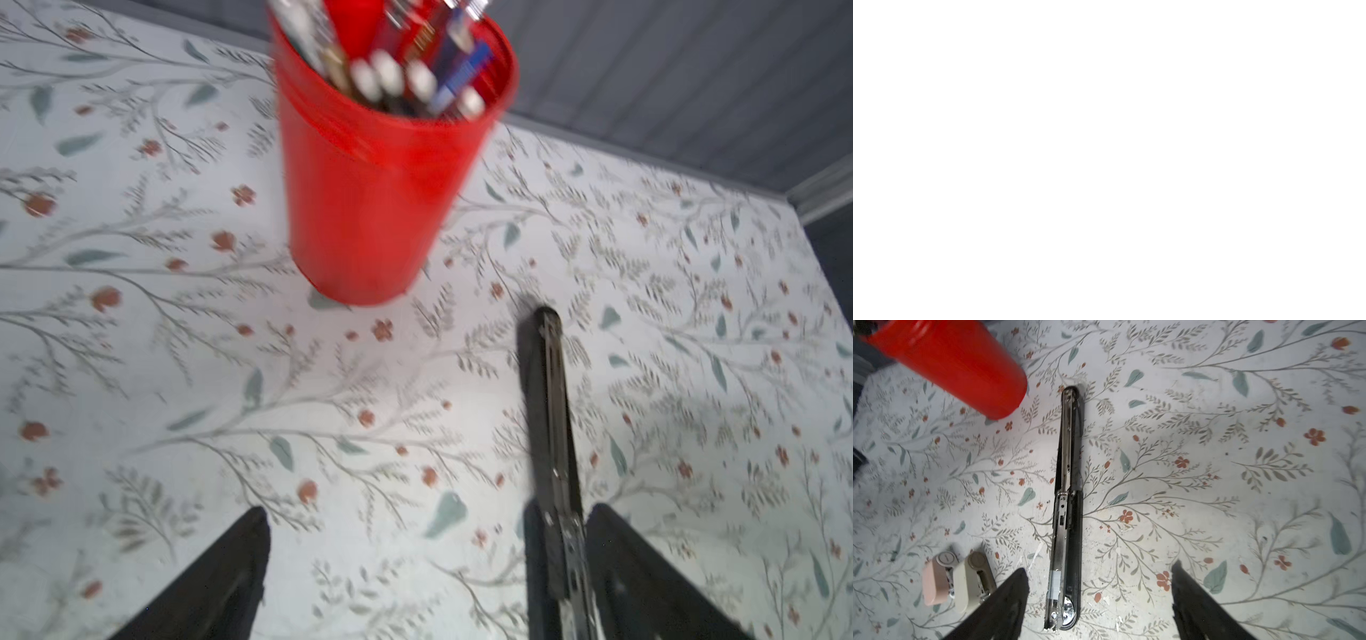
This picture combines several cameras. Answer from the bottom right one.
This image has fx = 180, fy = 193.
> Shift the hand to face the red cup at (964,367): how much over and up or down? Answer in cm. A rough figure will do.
17 left / 10 up
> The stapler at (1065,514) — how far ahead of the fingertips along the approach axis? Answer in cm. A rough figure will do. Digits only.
11
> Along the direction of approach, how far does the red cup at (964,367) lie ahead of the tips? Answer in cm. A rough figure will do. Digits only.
20
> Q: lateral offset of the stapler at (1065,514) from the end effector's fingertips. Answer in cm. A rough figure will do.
4 left
